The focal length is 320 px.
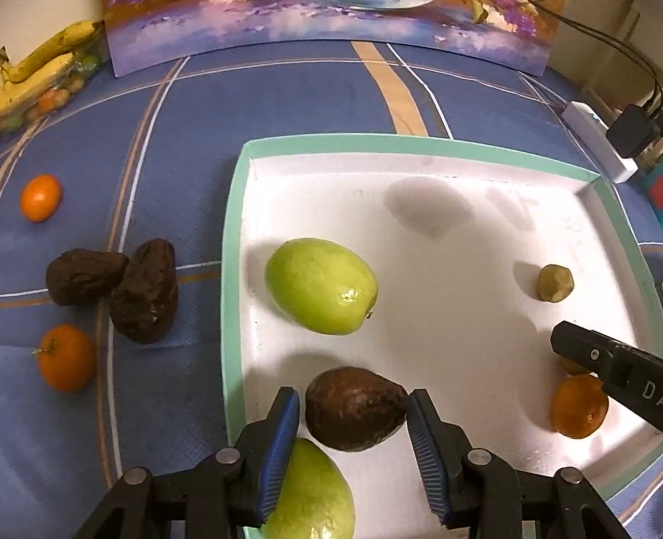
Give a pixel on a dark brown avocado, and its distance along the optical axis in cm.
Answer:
(354, 408), 10.4 cm

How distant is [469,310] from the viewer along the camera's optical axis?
0.526 ft

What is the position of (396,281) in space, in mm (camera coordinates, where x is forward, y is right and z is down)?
(165, 34, 6)

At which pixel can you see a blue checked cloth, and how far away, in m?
[178,116], 0.221 m

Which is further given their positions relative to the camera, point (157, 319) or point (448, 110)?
point (448, 110)

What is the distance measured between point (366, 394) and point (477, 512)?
6.0 cm

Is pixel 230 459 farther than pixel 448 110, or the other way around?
pixel 448 110

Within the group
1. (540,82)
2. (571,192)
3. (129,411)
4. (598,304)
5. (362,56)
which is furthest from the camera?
(540,82)

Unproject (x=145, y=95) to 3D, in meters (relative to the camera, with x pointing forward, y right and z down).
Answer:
(0.242, -0.183, -0.177)

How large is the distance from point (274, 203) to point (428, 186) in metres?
0.099

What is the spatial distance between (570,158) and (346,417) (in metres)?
0.328

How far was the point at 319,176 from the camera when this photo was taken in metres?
0.194

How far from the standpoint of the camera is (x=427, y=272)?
0.169 meters

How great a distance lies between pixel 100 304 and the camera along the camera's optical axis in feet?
0.492

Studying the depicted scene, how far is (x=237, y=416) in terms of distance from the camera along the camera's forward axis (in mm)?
110

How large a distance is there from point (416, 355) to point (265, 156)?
13.8 cm

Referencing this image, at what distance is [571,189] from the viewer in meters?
0.218

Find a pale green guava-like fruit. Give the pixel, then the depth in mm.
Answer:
(313,511), 86 mm

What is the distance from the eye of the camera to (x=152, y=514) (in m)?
0.051

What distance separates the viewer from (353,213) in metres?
0.183
